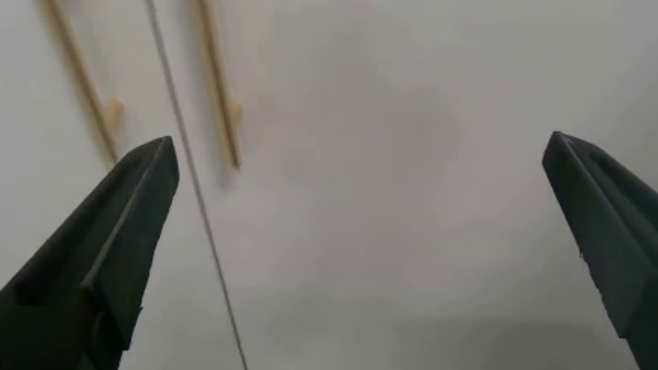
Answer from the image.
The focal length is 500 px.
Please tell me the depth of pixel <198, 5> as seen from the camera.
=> The camera is 0.239 metres from pixel <198, 5>.
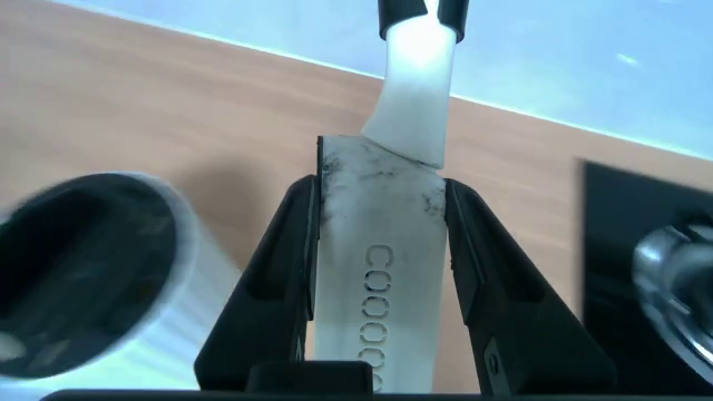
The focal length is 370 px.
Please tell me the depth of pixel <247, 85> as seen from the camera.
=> The camera is 0.666 metres from pixel <247, 85>.
